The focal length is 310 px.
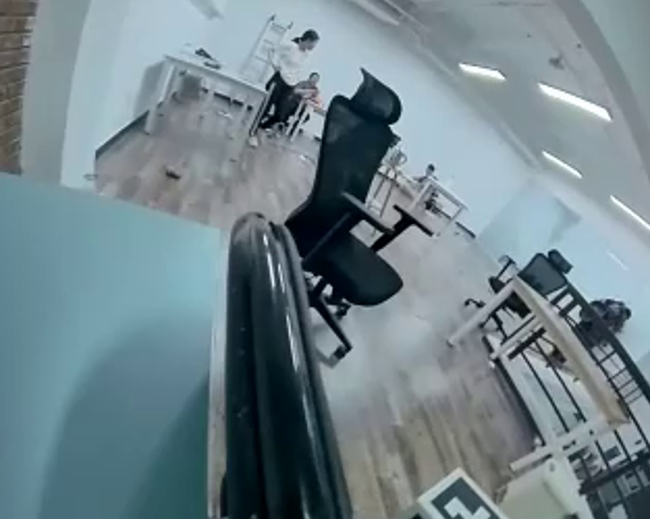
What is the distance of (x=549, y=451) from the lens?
155.4cm

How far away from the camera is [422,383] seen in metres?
1.857

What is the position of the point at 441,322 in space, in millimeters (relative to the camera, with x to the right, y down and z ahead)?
(1074, 540, 2775)

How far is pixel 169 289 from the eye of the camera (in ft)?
1.047

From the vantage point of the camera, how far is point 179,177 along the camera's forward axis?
2.393 meters

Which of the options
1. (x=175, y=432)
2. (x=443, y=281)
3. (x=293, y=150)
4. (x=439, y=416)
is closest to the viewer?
(x=175, y=432)

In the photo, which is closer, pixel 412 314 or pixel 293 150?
pixel 412 314

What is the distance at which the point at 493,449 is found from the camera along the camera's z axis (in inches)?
66.52

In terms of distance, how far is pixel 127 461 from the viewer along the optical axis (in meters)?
0.161

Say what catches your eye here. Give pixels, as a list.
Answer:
- glossy black frame tube (273,434)

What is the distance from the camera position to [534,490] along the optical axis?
1.164 m

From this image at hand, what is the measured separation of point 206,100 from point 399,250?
3909 millimetres

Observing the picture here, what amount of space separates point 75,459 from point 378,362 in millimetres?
1776

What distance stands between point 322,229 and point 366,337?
33.91 inches

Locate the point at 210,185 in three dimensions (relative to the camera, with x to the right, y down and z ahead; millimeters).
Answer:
(-905, -628, 2528)

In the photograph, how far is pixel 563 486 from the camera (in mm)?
1143

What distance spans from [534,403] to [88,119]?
12.114ft

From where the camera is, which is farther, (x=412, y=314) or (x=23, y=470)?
(x=412, y=314)
